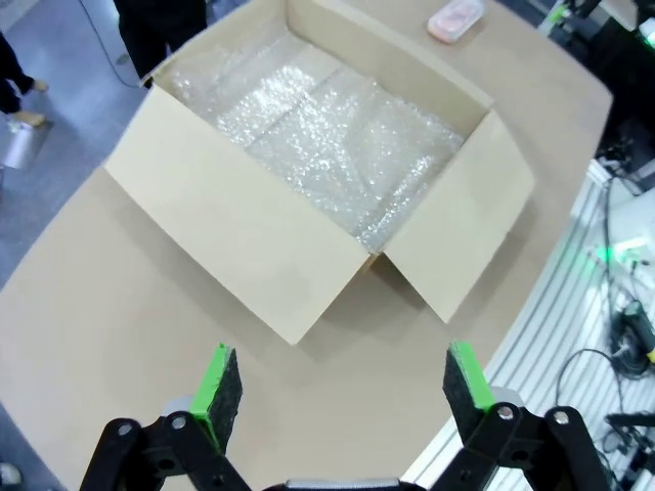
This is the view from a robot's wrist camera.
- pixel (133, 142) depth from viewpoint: 41.1 centimetres
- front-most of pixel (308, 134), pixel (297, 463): pixel (297, 463)
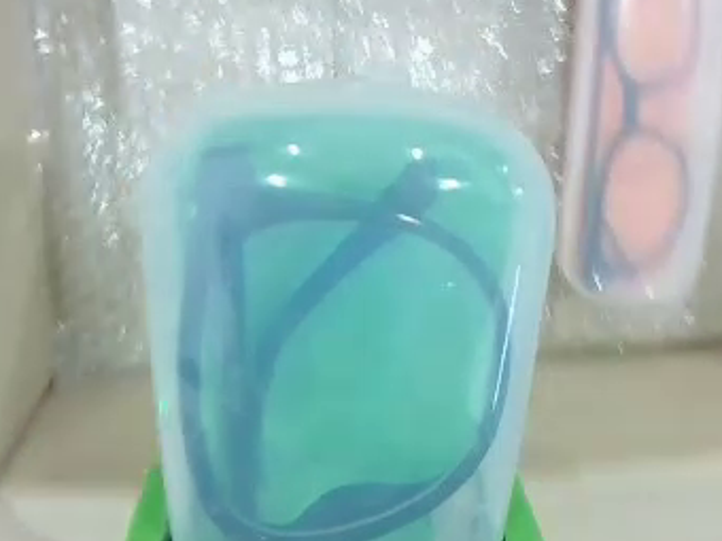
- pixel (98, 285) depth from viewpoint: 31.5 centimetres
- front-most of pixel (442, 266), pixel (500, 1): pixel (442, 266)
